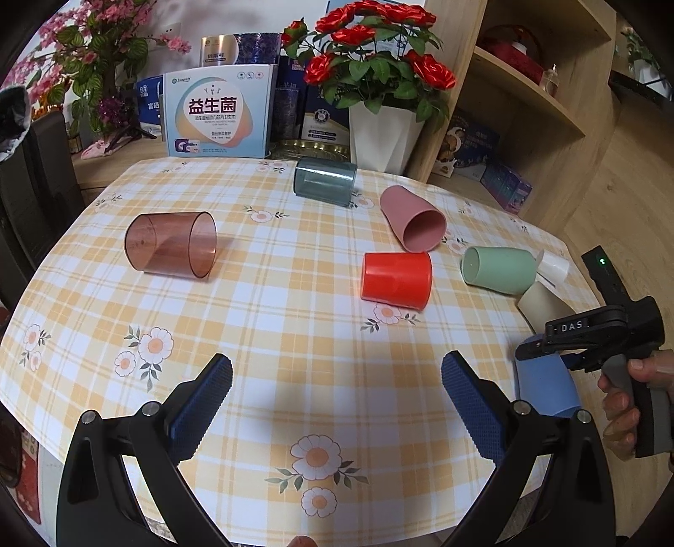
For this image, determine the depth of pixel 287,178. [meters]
0.450 m
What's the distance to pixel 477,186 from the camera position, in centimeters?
74.6 cm
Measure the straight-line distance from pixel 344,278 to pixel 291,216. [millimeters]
135 mm
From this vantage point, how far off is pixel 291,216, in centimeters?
36.8 cm
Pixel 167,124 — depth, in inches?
17.9 in
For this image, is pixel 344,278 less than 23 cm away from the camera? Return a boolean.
false
